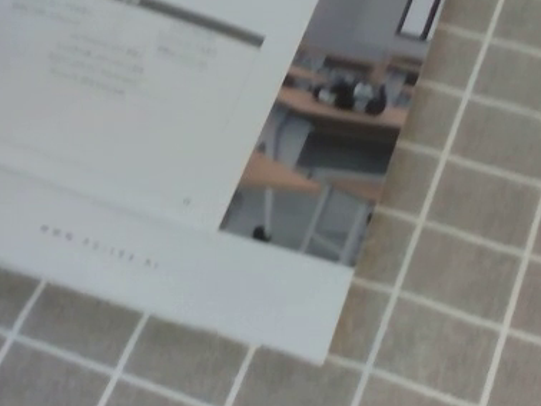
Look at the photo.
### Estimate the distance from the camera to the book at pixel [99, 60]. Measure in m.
0.419 meters

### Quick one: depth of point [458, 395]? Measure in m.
0.349 meters

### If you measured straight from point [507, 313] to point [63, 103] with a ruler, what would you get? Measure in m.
0.221 meters

